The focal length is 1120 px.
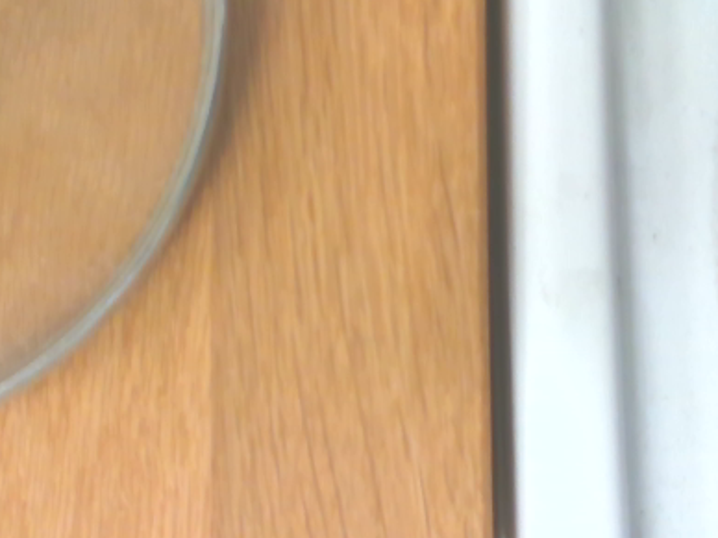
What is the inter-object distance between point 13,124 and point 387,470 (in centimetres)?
9.5

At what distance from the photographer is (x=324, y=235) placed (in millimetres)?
210

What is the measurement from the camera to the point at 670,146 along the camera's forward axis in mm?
215

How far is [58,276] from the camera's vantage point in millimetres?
208

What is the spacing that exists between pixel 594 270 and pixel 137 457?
9.2cm

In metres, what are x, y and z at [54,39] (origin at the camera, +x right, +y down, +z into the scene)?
(-0.057, -0.043, 0.211)

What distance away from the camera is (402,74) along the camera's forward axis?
211mm

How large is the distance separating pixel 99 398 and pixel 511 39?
103 millimetres

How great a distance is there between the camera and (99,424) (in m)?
0.21

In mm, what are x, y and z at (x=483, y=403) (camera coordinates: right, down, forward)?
(23, 25, 207)

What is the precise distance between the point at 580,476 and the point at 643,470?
12 mm

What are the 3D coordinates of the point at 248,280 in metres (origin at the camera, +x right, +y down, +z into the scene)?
(-0.021, 0.002, 0.209)

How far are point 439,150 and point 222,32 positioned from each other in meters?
0.05

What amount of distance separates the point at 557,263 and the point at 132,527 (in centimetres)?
9.3

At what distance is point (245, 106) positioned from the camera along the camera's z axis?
8.33 inches

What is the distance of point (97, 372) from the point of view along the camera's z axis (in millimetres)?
207

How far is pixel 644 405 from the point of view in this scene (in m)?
0.21

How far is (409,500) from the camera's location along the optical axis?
0.671 feet
